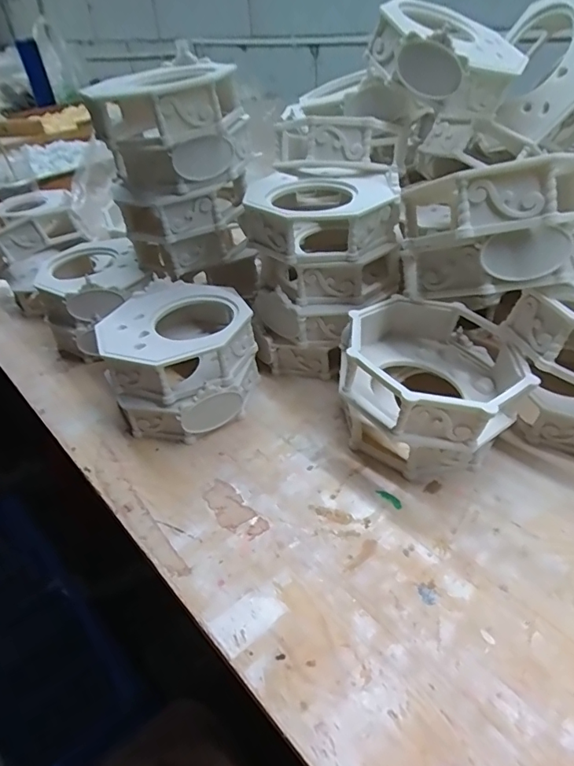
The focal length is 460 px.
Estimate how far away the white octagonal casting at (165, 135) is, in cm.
38.4
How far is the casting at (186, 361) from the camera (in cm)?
38.9
